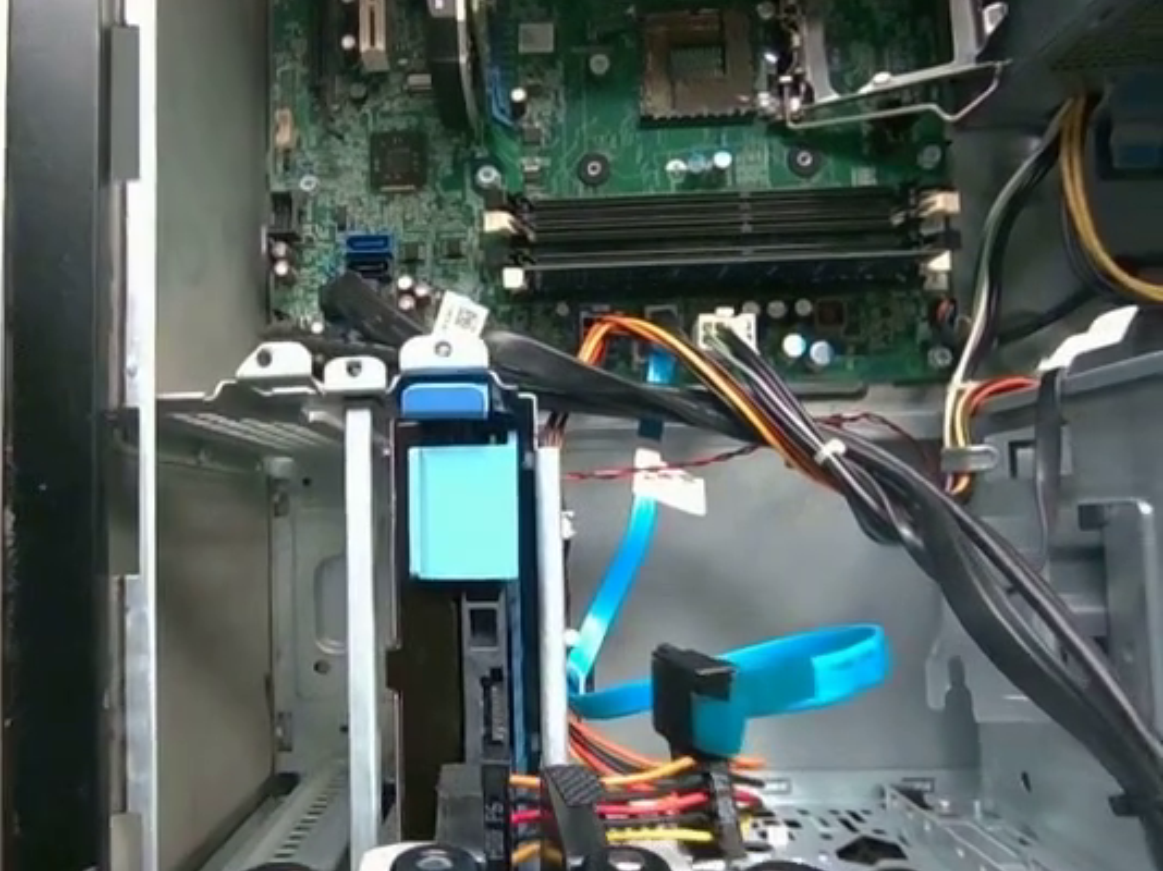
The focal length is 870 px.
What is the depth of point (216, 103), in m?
0.277
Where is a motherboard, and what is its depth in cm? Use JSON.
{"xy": [560, 133], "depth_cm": 32.0}
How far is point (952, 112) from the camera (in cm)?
29.1
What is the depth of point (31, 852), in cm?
15.7
